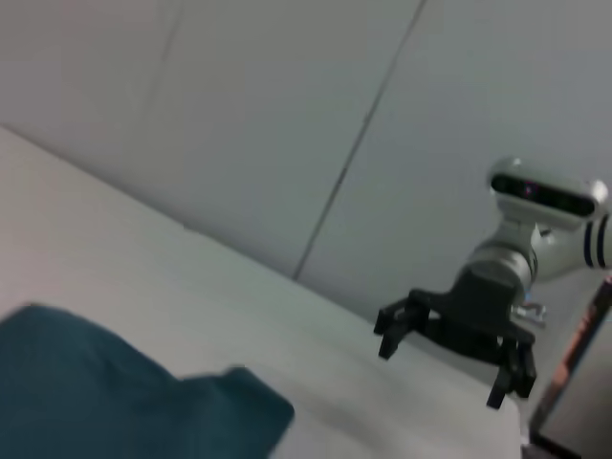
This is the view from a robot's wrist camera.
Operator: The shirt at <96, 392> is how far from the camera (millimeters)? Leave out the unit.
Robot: 418
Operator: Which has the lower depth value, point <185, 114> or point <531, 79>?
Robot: point <531, 79>
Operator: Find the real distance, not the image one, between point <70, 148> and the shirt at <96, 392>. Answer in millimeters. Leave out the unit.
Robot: 788
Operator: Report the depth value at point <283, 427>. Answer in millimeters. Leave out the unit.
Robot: 486
